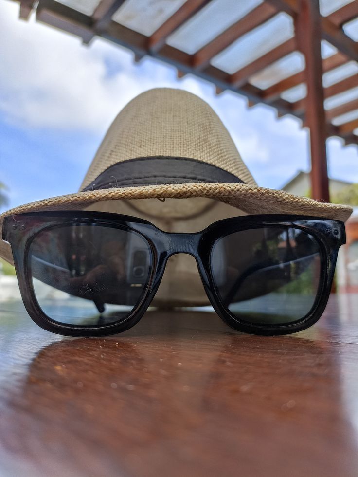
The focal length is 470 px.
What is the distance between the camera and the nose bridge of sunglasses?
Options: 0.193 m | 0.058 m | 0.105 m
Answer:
0.193 m
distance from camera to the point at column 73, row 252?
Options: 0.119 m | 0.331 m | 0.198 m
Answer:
0.198 m
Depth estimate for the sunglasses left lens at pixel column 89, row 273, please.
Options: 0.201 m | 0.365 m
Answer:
0.201 m
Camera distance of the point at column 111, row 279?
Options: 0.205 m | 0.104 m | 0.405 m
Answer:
0.205 m
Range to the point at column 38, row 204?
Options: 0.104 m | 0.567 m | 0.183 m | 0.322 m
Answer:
0.183 m
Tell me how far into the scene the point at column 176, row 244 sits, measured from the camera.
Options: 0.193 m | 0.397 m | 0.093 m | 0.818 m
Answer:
0.193 m
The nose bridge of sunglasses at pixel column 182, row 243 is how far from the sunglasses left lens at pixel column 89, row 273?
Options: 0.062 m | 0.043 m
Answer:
0.043 m
